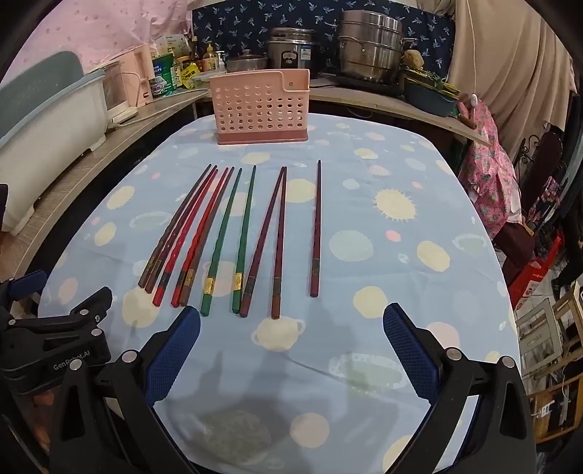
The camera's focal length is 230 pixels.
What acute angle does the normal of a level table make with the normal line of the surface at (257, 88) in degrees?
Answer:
90
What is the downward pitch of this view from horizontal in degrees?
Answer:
48
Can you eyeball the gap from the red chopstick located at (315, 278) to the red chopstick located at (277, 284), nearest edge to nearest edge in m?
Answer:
0.028
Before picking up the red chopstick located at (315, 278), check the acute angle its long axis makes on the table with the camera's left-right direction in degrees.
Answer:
84
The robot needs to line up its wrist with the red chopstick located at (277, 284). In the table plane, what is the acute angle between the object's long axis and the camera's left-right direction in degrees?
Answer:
89
